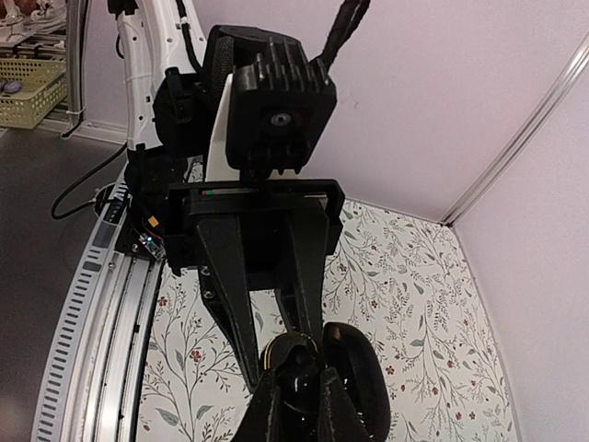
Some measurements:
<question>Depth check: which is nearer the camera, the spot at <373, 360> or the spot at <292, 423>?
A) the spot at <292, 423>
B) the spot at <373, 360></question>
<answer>A</answer>
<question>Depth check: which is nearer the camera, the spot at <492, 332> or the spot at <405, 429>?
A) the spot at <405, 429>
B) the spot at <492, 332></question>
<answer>A</answer>
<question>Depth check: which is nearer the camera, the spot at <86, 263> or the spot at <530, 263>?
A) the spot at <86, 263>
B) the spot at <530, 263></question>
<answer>A</answer>
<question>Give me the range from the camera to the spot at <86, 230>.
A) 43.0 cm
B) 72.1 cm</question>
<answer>A</answer>
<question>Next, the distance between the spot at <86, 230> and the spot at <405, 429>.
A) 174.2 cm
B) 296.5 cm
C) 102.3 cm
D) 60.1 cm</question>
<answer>D</answer>
